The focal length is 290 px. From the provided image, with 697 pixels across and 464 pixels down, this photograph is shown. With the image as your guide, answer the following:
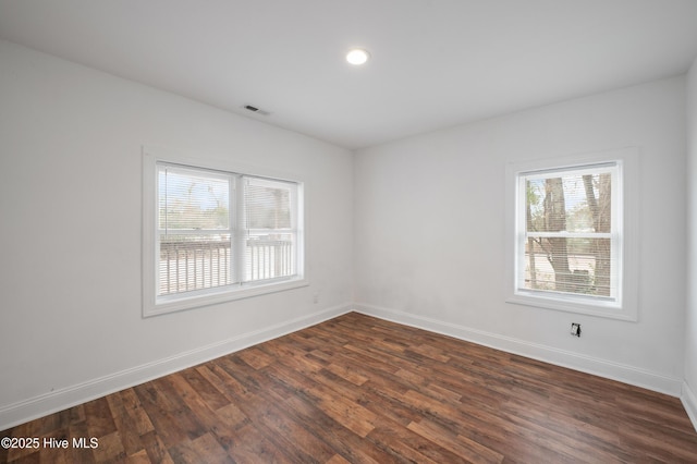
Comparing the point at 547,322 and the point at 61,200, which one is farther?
the point at 547,322

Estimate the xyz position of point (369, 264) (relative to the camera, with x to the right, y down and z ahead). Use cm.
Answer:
(34, 51, 458)

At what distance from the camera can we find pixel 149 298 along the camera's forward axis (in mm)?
2590

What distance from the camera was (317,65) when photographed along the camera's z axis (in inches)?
90.7

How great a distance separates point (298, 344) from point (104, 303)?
1.89 m

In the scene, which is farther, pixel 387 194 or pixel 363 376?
pixel 387 194

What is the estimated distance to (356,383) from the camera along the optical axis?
2.51 m

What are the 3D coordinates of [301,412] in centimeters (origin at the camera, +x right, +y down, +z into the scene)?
(-35, 135, 213)

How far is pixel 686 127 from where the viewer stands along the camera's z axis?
233 centimetres

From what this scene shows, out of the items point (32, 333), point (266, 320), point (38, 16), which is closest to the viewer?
point (38, 16)

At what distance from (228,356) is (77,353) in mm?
1220

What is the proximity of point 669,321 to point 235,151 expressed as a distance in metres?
4.38

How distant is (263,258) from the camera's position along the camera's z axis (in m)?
3.65

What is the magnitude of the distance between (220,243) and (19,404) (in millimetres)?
1859

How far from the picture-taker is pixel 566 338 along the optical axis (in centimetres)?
285

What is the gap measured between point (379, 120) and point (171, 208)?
97.5 inches

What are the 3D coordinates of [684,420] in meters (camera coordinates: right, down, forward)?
(2.39, 1.34, 2.04)

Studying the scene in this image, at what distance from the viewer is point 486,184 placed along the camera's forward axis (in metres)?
3.36

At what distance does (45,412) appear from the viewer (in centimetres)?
209

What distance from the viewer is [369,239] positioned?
458cm

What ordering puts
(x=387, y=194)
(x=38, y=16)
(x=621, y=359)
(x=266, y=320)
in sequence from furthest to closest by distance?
1. (x=387, y=194)
2. (x=266, y=320)
3. (x=621, y=359)
4. (x=38, y=16)

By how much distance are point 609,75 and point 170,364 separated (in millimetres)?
4647

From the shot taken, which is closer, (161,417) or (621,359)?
(161,417)
